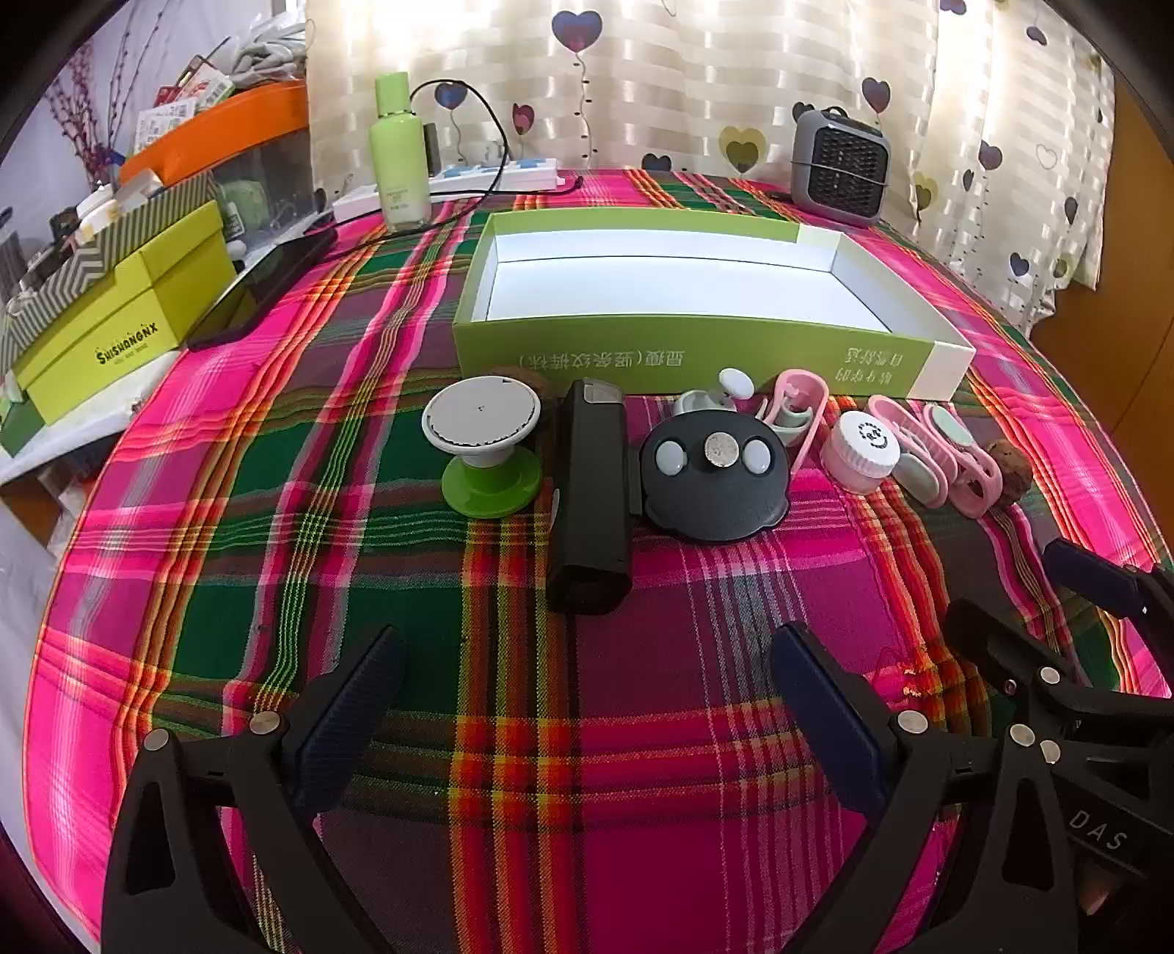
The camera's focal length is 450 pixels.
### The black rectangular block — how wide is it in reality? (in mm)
18

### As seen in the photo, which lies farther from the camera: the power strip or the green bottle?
power strip

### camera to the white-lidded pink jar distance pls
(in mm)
131

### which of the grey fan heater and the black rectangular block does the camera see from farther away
grey fan heater

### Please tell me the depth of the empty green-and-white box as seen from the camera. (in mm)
163

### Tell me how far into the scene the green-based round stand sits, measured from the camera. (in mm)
118

